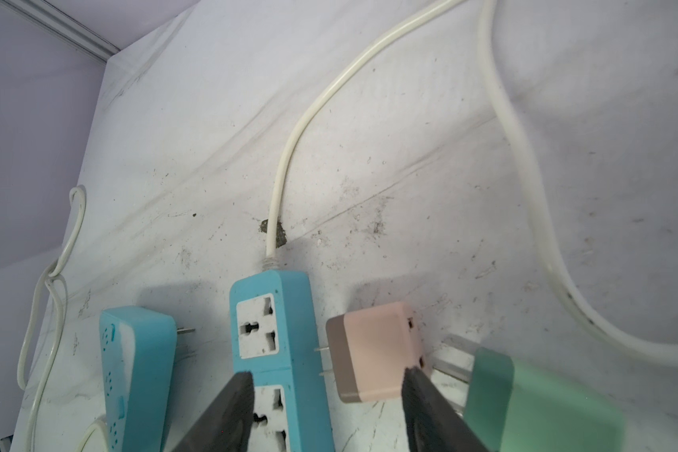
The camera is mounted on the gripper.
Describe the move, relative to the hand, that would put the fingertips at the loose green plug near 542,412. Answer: It needs 0.081 m to the right, 0.013 m down and 0.002 m back.
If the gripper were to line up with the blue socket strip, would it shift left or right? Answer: That's left.
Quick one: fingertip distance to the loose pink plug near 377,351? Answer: I estimate 0.048 m.
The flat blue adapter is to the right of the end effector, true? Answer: No.
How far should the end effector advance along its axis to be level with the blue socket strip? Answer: About 0.061 m.
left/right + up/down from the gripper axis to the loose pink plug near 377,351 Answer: To line the gripper up with the loose pink plug near 377,351 in its own frame, it should move 0.028 m to the right and 0.023 m down.
